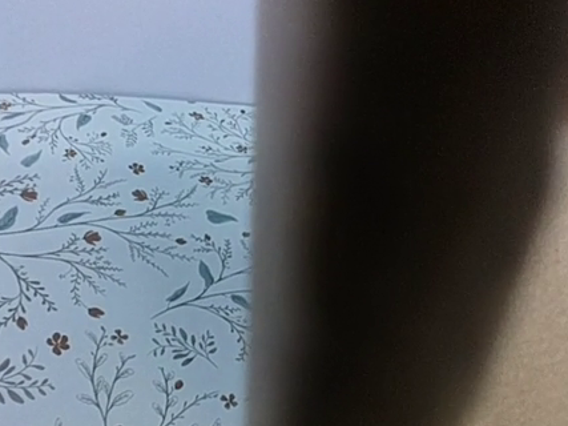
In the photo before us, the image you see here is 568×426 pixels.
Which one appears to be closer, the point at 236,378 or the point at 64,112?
the point at 236,378

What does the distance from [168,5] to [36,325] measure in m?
0.374

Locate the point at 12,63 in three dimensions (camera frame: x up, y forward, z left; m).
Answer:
(0.173, 0.427, 0.299)

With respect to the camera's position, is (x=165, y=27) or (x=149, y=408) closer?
(x=149, y=408)

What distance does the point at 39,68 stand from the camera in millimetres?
449

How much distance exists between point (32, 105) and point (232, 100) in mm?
275

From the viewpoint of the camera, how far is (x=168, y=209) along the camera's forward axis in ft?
1.382

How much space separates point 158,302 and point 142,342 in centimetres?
4.0

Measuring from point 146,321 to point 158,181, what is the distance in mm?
165

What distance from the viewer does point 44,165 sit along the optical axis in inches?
15.42

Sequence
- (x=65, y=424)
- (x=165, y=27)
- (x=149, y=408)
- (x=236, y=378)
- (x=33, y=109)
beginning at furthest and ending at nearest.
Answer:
1. (x=165, y=27)
2. (x=33, y=109)
3. (x=236, y=378)
4. (x=149, y=408)
5. (x=65, y=424)

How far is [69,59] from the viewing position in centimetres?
46.2

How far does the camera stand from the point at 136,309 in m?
0.330

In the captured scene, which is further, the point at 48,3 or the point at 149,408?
the point at 48,3

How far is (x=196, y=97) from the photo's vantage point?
0.590 meters

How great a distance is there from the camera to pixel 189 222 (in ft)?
1.377

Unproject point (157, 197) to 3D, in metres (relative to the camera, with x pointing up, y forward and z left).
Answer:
(0.016, 0.427, 0.122)

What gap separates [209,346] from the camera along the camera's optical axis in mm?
334

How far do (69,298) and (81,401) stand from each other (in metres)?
0.083

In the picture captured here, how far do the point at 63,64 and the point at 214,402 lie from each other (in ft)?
1.325

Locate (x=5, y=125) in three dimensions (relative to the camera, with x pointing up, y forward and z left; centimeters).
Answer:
(9.5, 40.6, 28.7)

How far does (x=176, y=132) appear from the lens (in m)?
0.517

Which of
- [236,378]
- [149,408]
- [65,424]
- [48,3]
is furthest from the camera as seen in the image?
[48,3]
